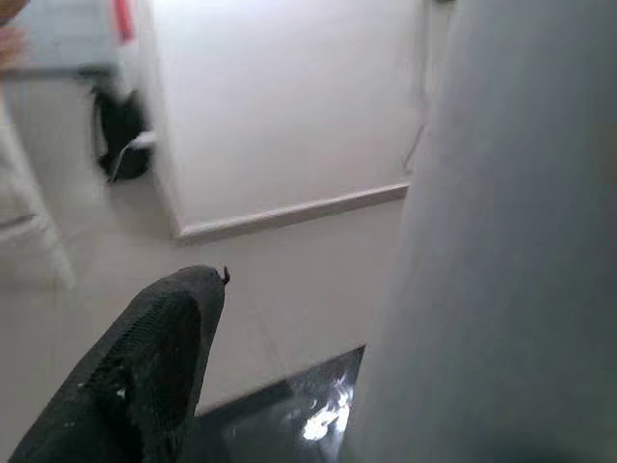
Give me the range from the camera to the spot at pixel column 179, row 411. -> 0.072 meters
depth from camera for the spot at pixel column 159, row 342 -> 0.069 meters
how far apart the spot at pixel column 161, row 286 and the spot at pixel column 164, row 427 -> 0.027 meters
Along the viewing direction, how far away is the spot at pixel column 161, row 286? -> 0.082 meters
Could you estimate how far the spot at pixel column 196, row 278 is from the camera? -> 0.086 meters
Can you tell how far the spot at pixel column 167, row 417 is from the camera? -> 0.068 meters
